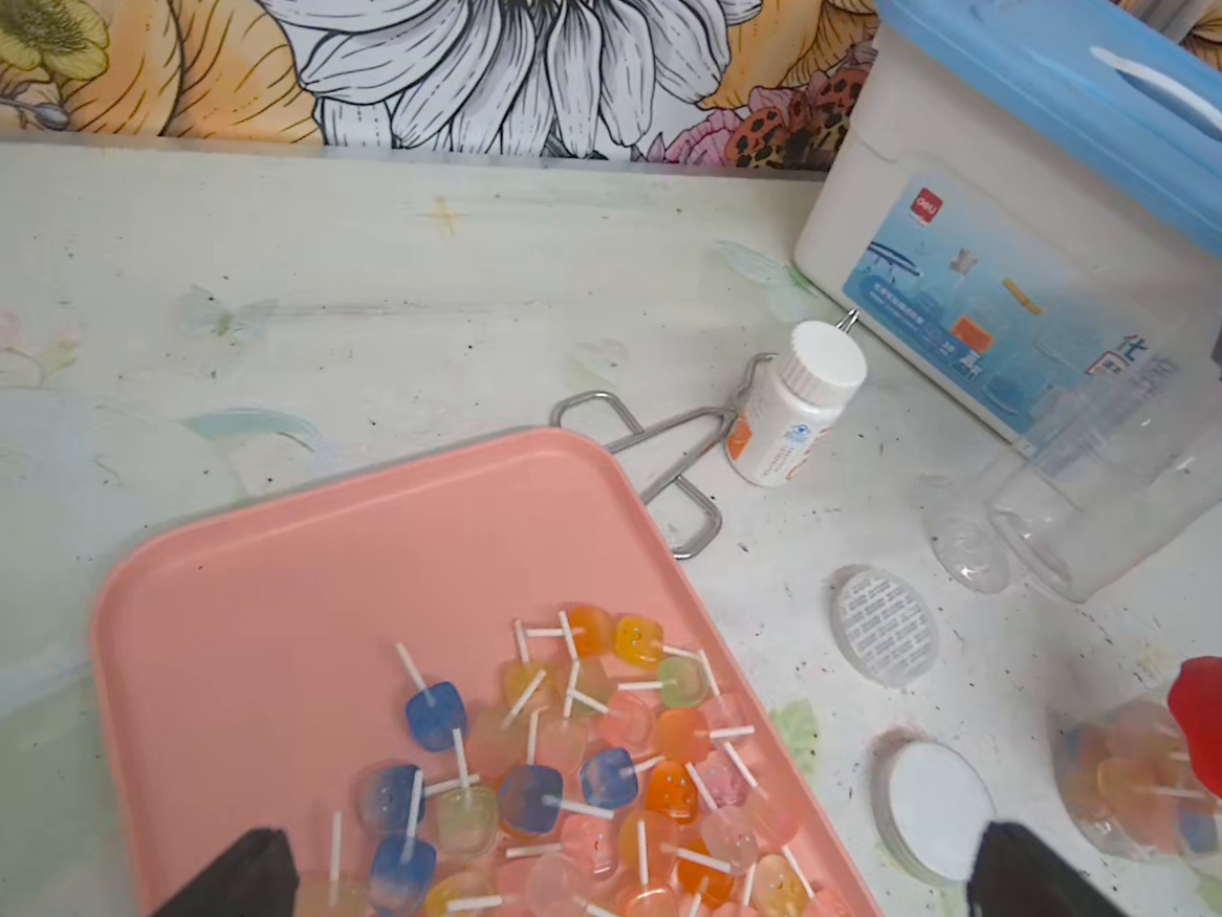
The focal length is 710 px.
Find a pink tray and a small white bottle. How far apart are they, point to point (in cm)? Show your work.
Pink tray: pixel (255, 612), depth ≈ 27.6 cm
Small white bottle: pixel (800, 394), depth ≈ 34.7 cm
Gap in the image plane ≈ 24.5 cm
Depth gap = 34.7 - 27.6 = 7.1 cm
Straight-line distance = √(gap in the image plane² + depth gap²) = √(24.5² + 7.1²) = 25.5 cm
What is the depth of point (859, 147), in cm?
44.8
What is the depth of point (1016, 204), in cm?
40.3
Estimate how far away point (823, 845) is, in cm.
28.8
